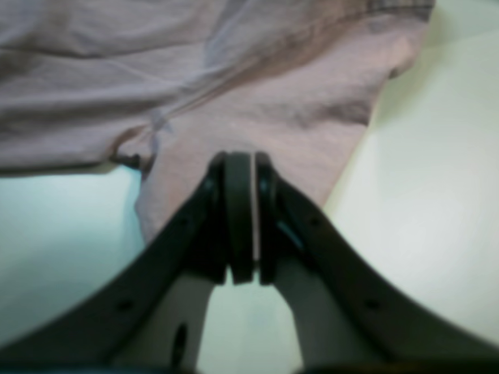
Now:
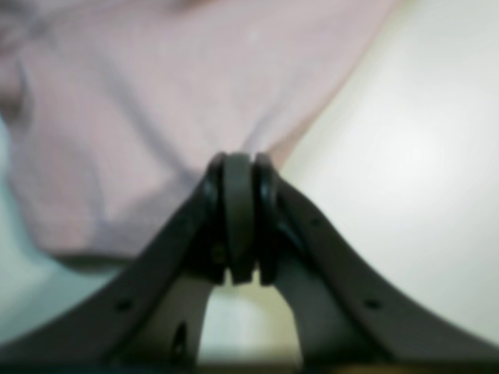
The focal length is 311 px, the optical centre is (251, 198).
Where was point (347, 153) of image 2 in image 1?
hidden
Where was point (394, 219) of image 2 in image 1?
hidden
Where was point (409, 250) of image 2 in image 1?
out of view
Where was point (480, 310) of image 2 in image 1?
out of view
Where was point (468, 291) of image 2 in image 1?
out of view
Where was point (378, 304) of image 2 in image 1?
on the gripper
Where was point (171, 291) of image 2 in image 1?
on the gripper
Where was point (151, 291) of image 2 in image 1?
on the gripper
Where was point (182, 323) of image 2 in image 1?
on the gripper
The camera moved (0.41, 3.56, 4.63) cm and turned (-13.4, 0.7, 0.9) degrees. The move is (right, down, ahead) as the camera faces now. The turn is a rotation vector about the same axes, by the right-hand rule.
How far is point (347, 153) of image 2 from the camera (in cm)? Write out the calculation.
In image 1: hidden, so can't triangulate
Depth ≈ 13.8 cm
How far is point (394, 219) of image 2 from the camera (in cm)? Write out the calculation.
In image 1: hidden, so can't triangulate
Depth ≈ 13.9 cm
